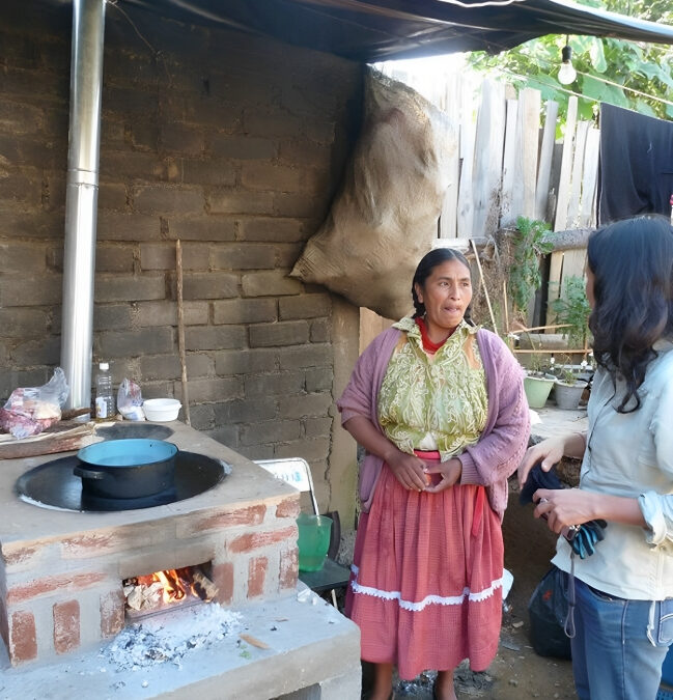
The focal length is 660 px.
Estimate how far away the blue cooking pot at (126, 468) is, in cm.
202.5
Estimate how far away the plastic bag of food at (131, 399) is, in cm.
300.3
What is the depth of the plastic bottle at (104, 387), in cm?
307.2
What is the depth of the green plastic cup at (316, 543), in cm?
314.1
